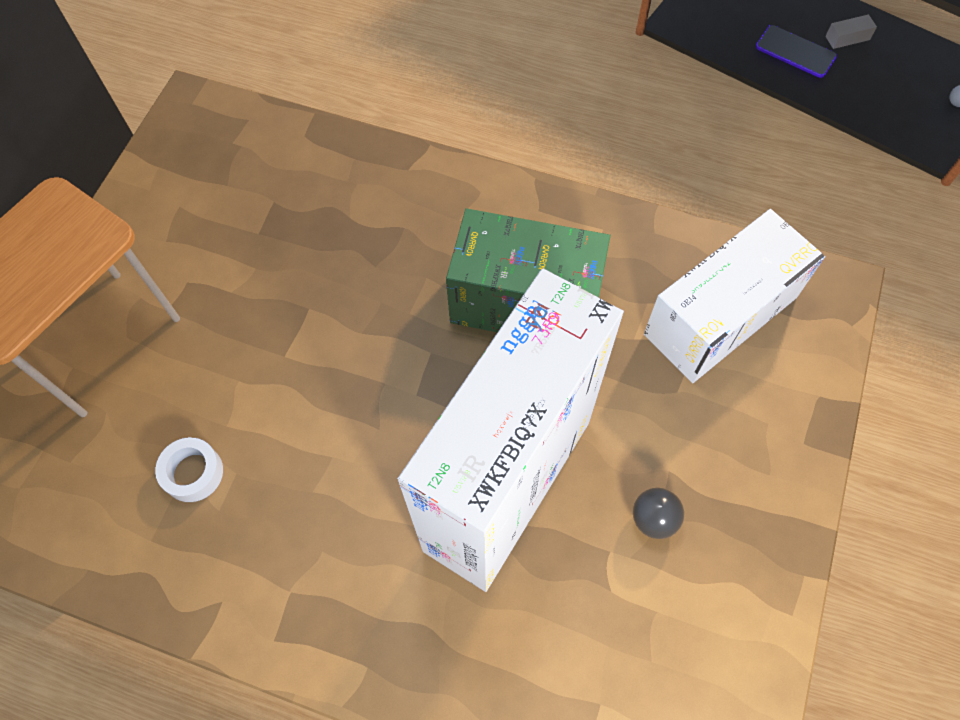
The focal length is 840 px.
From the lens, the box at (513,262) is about 68.7 centimetres away.
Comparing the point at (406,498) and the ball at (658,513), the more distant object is the ball at (658,513).
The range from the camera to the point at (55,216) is 64.6 centimetres.
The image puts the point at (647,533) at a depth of 65.2 centimetres.
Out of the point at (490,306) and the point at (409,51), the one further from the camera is the point at (409,51).
